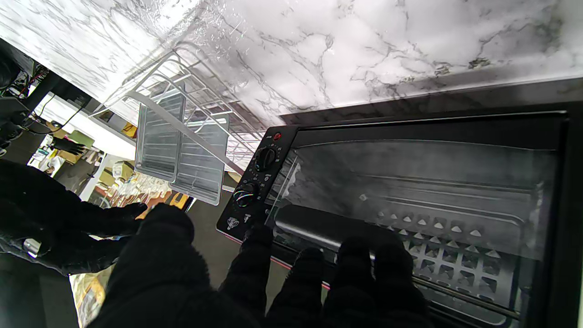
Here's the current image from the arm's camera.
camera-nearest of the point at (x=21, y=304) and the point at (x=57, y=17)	the point at (x=57, y=17)
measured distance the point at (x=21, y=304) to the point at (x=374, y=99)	5.529 meters
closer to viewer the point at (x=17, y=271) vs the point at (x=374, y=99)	the point at (x=374, y=99)
